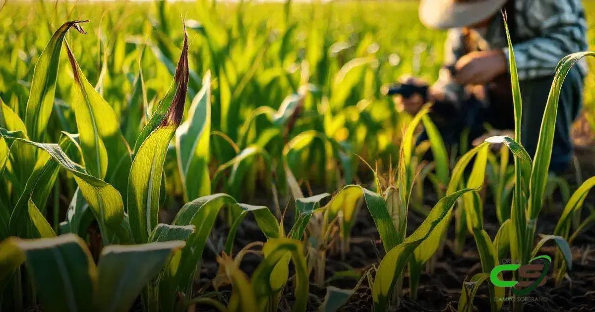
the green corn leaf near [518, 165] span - 0.46m
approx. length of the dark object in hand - 0.14m
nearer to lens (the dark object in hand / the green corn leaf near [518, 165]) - the green corn leaf
